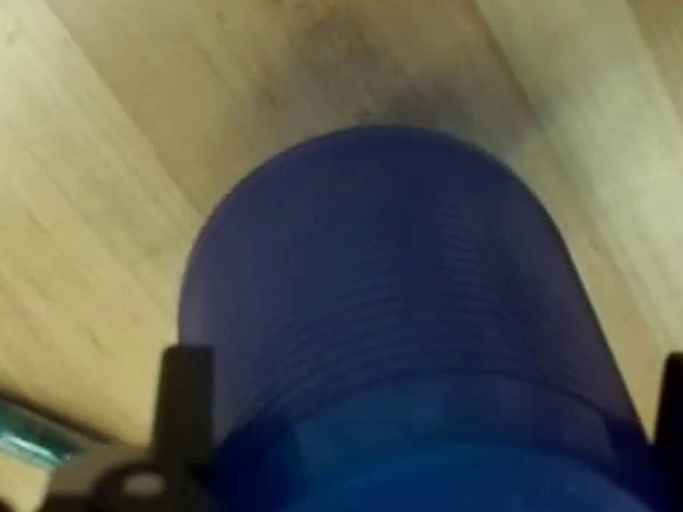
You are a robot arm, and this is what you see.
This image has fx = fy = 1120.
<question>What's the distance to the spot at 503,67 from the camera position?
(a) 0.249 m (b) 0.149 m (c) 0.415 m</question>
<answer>a</answer>
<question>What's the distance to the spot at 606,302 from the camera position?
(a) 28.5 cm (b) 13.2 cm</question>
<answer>a</answer>
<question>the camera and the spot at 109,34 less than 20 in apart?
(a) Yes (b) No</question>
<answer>a</answer>
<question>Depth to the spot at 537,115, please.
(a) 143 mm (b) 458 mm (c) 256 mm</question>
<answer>c</answer>
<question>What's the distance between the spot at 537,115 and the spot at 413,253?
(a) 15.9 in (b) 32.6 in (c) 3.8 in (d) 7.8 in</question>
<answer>c</answer>
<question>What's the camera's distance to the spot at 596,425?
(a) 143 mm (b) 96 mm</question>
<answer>a</answer>
